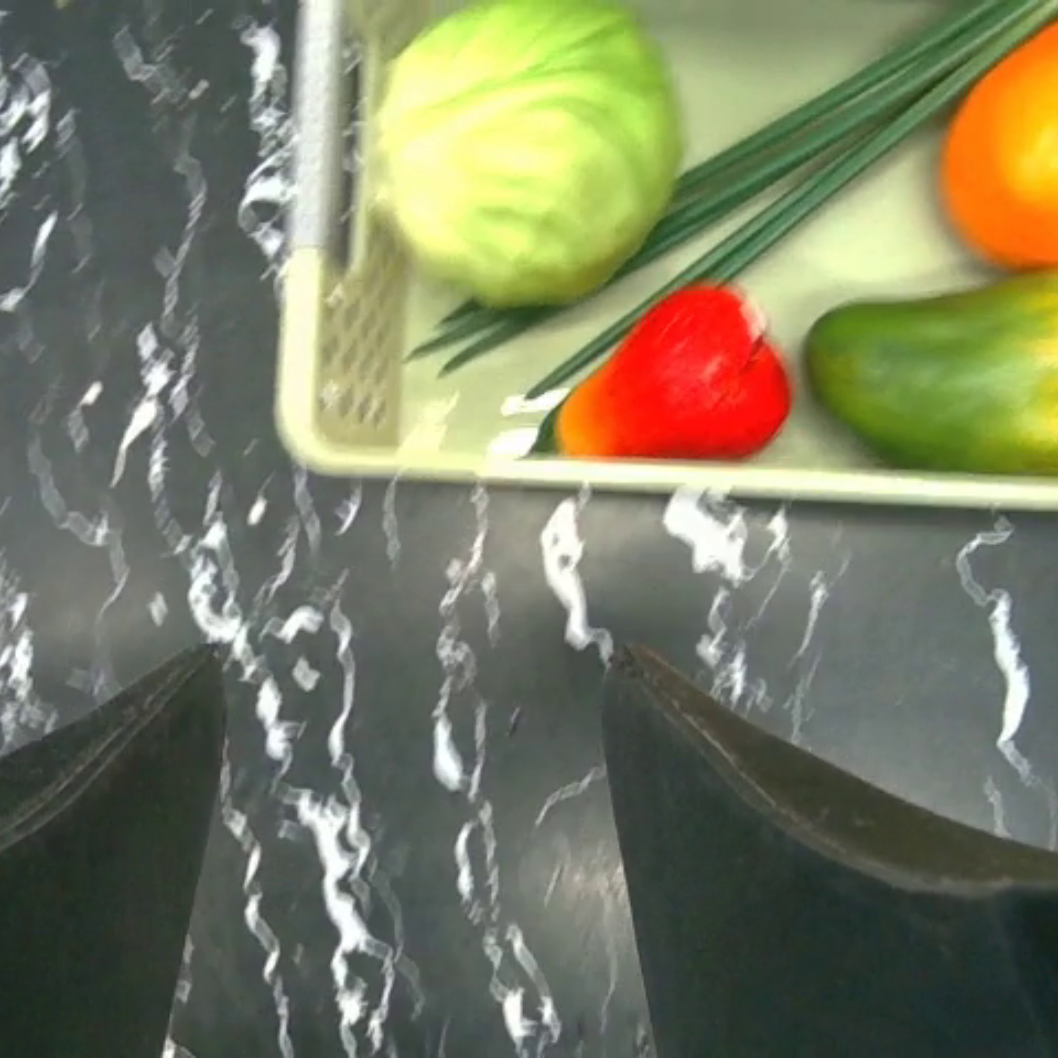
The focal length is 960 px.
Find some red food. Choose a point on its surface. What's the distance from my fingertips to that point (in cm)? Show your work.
Where the fingertips would meet: at (410, 661), depth ≈ 14.9 cm
Red food: at (684, 397), depth ≈ 29.1 cm
Forward = object depth − fingertip depth = 29.1 − 14.9 = 14.2 cm
Right of the fingertips ≈ 8.2 cm
Down from the fingertips ≈ -6.2 cm
Total distance = √(forward² + right² + down²) = √(14.2² + 8.2² + (-6.2)²) = 17.5 cm
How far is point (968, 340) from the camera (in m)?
0.276
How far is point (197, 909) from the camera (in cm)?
39.2
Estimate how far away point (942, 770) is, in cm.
32.5
